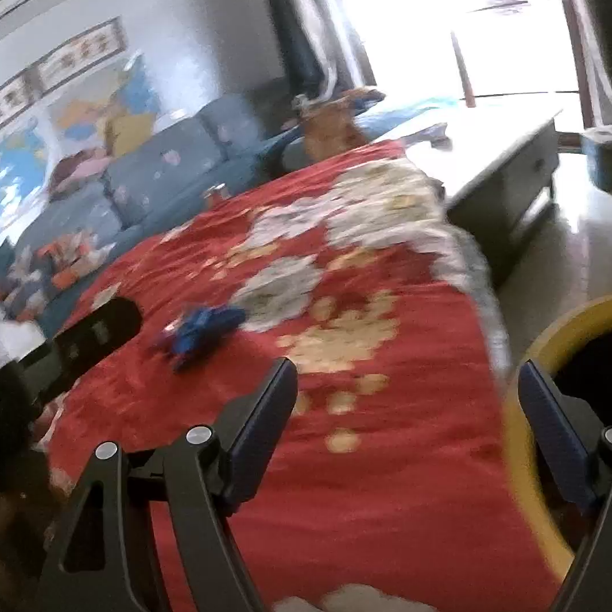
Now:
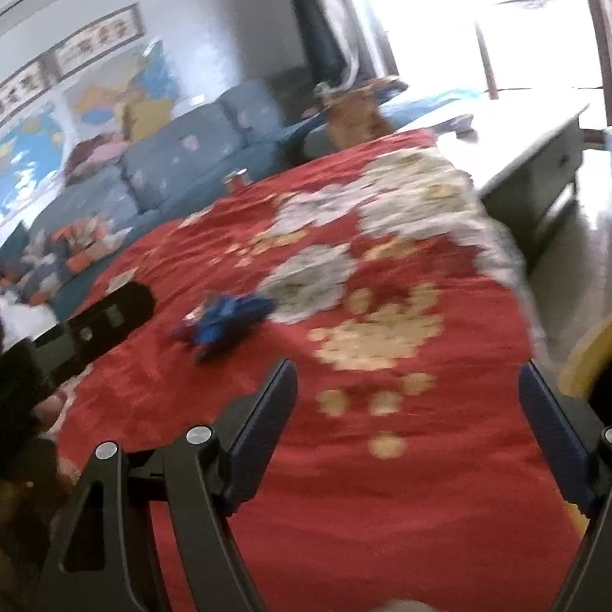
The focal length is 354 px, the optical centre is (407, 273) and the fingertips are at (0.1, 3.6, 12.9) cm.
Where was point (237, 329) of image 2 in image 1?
[211, 339]
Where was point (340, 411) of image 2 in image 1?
[302, 411]
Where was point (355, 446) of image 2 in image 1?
[314, 443]
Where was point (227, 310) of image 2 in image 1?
[200, 321]
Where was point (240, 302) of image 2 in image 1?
[213, 313]
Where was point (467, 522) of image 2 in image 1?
[412, 511]
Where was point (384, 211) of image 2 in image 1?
[350, 222]
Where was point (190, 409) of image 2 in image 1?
[169, 415]
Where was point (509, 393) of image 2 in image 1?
[458, 390]
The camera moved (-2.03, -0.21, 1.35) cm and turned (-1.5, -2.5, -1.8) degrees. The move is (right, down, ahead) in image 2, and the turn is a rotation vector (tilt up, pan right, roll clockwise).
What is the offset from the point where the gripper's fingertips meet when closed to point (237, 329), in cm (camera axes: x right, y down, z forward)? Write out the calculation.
Same point in image 1: (211, 339)
Lens distortion: too large to triangulate
Depth ≈ 27.4 cm
Right of the camera ≈ -14.5 cm
Down from the camera ≈ 4.8 cm
Offset = (right, down, depth) − fingertips = (-14.5, 4.8, 27.4) − (0.1, 3.6, 12.9) = (-14.6, 1.2, 14.5) cm
Between the fingers? no
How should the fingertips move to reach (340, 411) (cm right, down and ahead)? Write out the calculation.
Same point in image 1: (302, 411)
Lens distortion: too large to triangulate
Depth ≈ 19.3 cm
Right of the camera ≈ -3.9 cm
Down from the camera ≈ 8.1 cm
Offset = (right, down, depth) − fingertips = (-3.9, 8.1, 19.3) − (0.1, 3.6, 12.9) = (-4.0, 4.5, 6.4) cm
Between the fingers? no
